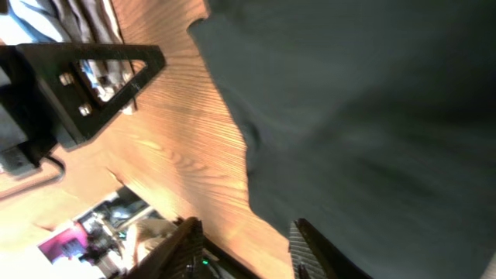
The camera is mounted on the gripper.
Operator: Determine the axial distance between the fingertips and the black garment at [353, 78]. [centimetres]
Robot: 10 cm
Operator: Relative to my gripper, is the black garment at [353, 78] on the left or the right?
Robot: right
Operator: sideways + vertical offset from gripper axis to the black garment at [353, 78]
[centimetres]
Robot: 7 cm to the right, 4 cm up
